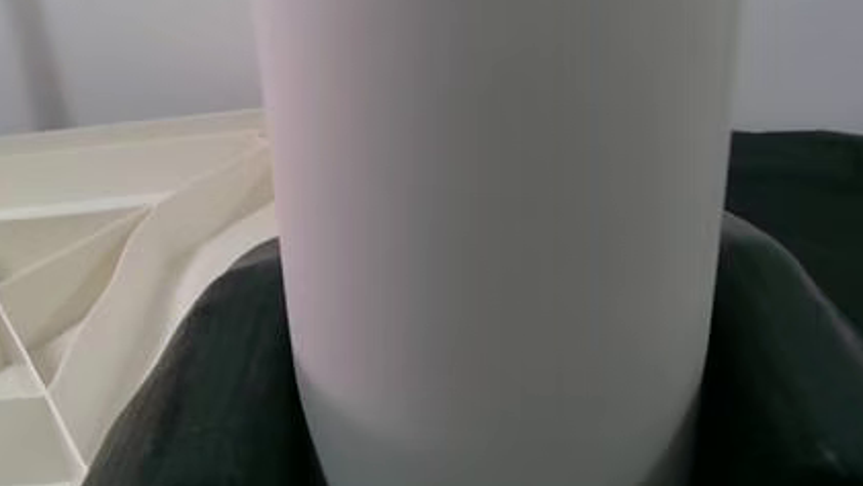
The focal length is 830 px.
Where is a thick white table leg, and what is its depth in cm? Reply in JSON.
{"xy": [495, 279], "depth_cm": 5.5}
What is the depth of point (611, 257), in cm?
5.5
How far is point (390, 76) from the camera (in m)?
0.054
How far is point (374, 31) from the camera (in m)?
0.054
